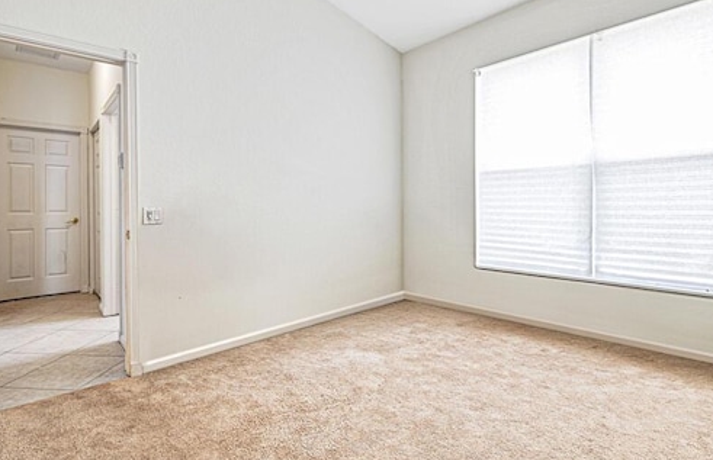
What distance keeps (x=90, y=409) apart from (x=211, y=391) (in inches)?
25.5

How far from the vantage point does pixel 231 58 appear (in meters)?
3.32

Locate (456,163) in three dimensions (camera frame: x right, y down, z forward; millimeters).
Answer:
(1037, -701, 4518)

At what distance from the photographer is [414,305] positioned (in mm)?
4847

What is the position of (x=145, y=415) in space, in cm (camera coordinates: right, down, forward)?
(-115, 101, 233)

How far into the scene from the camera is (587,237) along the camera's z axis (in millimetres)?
3631

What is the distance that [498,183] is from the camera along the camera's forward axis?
423 cm

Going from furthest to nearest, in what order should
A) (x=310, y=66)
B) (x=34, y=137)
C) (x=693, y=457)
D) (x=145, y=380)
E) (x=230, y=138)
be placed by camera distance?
1. (x=34, y=137)
2. (x=310, y=66)
3. (x=230, y=138)
4. (x=145, y=380)
5. (x=693, y=457)

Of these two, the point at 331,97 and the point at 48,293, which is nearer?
the point at 331,97

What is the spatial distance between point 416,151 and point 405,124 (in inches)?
14.4

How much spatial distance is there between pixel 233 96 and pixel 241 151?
0.44 m

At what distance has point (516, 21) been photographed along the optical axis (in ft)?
13.0

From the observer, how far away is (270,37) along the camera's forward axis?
3.60 metres

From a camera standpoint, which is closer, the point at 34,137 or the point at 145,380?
the point at 145,380

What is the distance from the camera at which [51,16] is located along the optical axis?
2474 mm

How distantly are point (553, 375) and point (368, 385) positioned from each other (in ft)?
4.03

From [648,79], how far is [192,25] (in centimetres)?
338

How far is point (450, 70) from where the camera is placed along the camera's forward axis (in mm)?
4505

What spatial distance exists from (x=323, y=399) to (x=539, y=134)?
9.63ft

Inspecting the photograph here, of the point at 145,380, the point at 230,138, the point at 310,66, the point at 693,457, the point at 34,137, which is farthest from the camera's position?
the point at 34,137

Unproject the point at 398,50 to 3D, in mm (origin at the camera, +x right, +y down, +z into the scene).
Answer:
(476, -2066, 4898)

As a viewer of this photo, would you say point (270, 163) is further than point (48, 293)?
No

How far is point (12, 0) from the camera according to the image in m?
2.33
